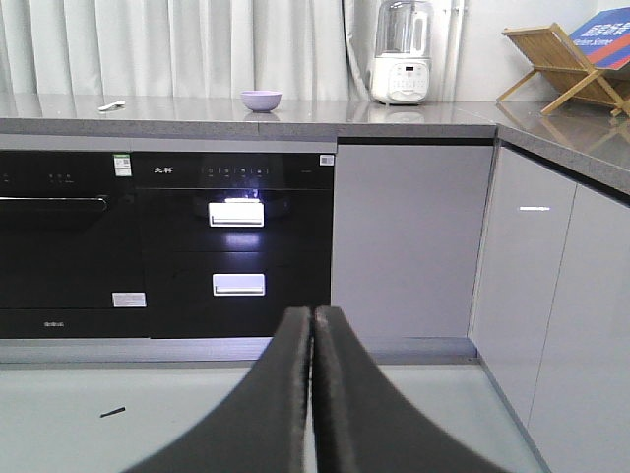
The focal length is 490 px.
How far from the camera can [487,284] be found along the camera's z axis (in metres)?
1.50

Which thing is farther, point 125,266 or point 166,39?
point 166,39

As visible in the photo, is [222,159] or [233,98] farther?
[233,98]

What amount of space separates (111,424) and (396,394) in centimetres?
154.3

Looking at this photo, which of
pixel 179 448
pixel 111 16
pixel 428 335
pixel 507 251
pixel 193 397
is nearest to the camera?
pixel 179 448

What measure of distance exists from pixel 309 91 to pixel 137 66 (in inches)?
26.76

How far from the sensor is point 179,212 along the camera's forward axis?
4.803 ft

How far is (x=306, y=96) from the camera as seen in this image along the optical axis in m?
1.97

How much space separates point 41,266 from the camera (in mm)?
1500

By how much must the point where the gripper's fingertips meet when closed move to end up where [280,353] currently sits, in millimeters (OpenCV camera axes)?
(-7, -5, -28)

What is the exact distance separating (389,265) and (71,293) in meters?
1.00

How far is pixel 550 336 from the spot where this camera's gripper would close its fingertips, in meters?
1.15

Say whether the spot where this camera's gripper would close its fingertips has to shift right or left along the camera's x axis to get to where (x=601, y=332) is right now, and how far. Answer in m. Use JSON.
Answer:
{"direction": "right", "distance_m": 0.536}

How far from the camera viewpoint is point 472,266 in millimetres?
1558

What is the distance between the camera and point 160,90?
195.4 centimetres

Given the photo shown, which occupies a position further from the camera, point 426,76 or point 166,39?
point 166,39

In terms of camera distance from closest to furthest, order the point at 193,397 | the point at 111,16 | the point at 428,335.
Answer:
the point at 193,397
the point at 428,335
the point at 111,16

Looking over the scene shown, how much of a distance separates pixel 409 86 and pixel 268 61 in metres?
0.58

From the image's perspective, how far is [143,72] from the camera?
6.310ft

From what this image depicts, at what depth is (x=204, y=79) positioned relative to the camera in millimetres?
1949

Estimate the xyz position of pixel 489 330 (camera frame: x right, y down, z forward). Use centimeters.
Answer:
(52.9, 32.9, 148.7)

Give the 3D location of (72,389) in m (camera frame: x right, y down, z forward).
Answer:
(-0.756, 0.525, 1.541)

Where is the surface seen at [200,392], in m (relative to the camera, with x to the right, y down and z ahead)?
(-0.357, 0.534, 1.536)

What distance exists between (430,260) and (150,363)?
985 millimetres

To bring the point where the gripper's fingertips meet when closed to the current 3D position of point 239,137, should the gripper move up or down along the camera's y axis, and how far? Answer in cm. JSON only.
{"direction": "up", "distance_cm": 26.9}

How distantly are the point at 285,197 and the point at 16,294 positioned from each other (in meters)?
0.89

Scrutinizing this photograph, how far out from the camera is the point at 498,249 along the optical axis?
55.68 inches
